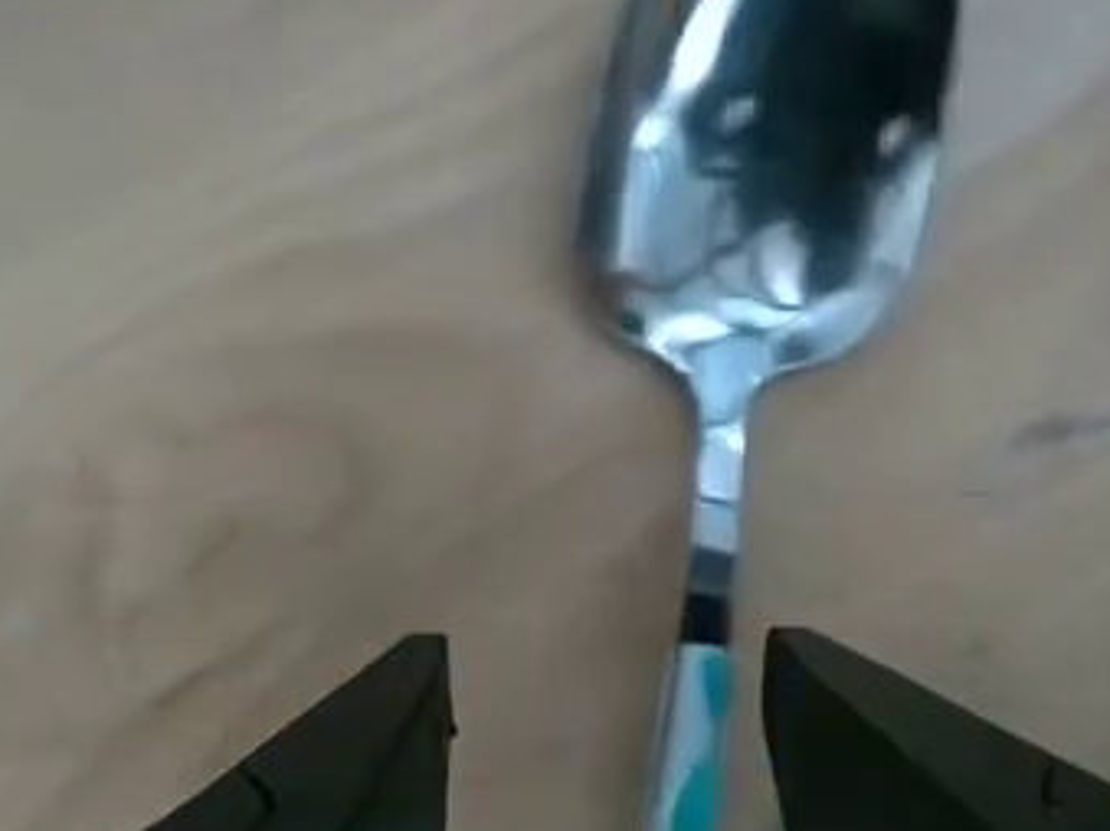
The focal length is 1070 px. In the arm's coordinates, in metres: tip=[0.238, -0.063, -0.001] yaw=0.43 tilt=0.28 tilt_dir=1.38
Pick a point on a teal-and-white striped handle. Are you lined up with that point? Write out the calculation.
Teal-and-white striped handle: pixel (682, 829)
Where the gripper would land: (575, 636)
Offset right in the picture ≈ 0.011 m
Offset up in the picture ≈ -0.020 m
Picture right, in the arm's axes = (cos(yaw), sin(yaw)) = (cos(0.43), sin(0.43)) = (0.909, 0.417)
Picture up, in the arm's axes = (-sin(yaw), cos(yaw)) = (-0.417, 0.909)
Move = offset right × picture right + offset up × picture up = 0.011 × (0.909, 0.417) + (-0.020) × (-0.417, 0.909) = (0.018, -0.014) m
Target = tip + move = (0.238, -0.063) + (0.018, -0.014) = (0.256, -0.077) m
Length of the move = √(0.018² + (-0.014)²) = 0.023 m
Lined up (within 0.02 m)? 0.023 ≥ 0.02, so no
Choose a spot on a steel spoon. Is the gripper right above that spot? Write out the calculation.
Steel spoon: pixel (774, 106)
Where the gripper would land: (575, 636)
Offset right in the picture ≈ 0.018 m
Offset up in the picture ≈ 0.057 m
Picture right, in the arm's axes = (cos(yaw), sin(yaw)) = (cos(0.43), sin(0.43)) = (0.909, 0.417)
Picture up, in the arm's axes = (-sin(yaw), cos(yaw)) = (-0.417, 0.909)
Move = offset right × picture right + offset up × picture up = 0.018 × (0.909, 0.417) + 0.057 × (-0.417, 0.909) = (-0.007, 0.059) m
Target = tip + move = (0.238, -0.063) + (-0.007, 0.059) = (0.231, -0.004) m
Length of the move = √((-0.007)² + 0.059²) = 0.059 m
Lined up (within 0.02 m)? 0.059 ≥ 0.02, so no
